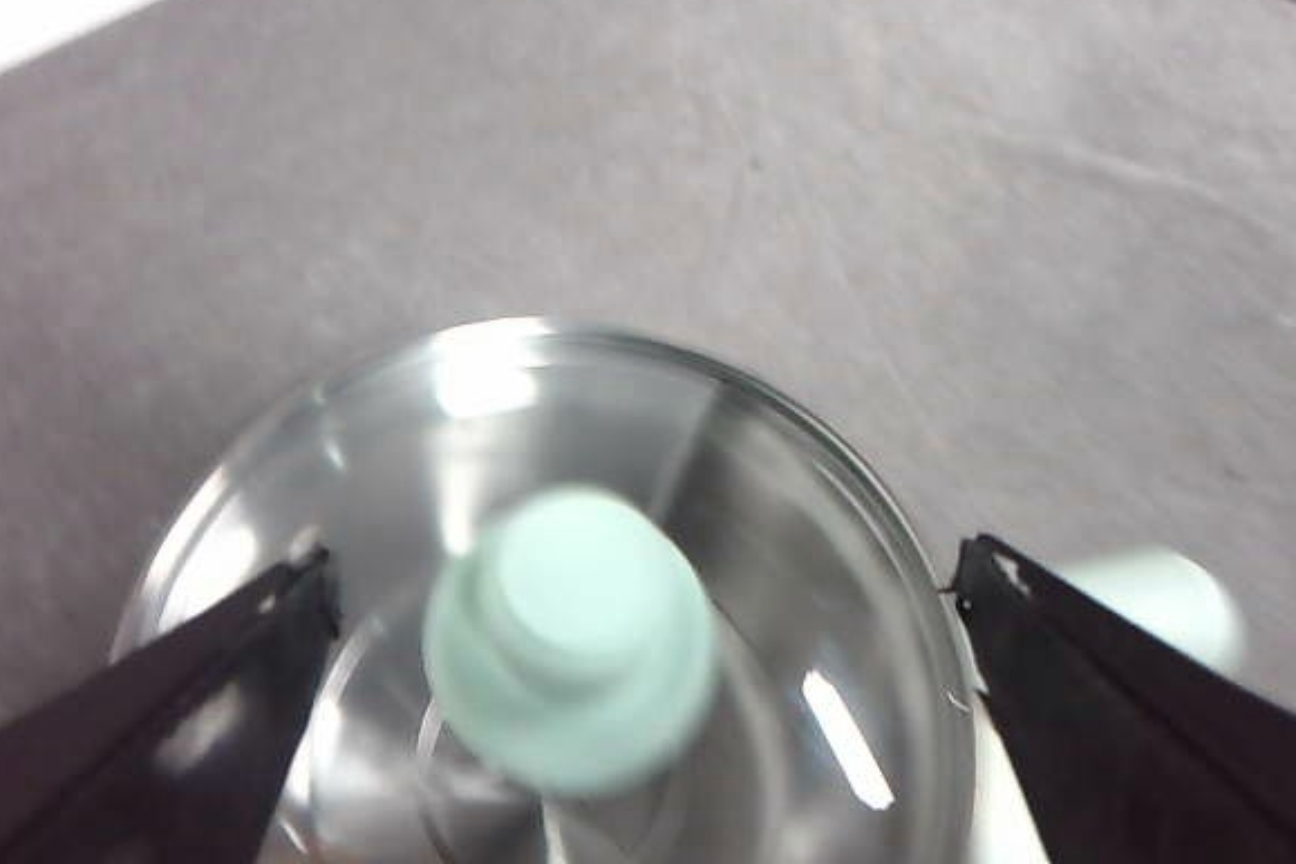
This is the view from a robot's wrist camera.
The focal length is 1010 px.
Operator: How about the knob, does it exceed 6.9 cm across?
Robot: No.
